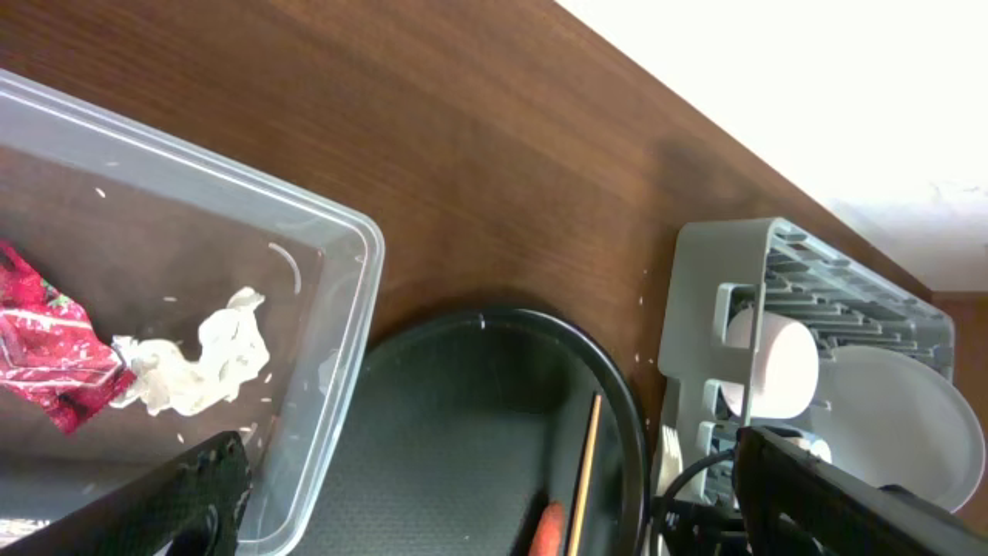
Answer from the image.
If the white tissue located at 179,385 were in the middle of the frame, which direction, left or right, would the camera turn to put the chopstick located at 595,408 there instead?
Right
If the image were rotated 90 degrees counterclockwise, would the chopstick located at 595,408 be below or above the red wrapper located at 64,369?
Above
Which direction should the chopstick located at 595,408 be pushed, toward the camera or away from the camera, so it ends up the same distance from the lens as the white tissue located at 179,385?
Toward the camera
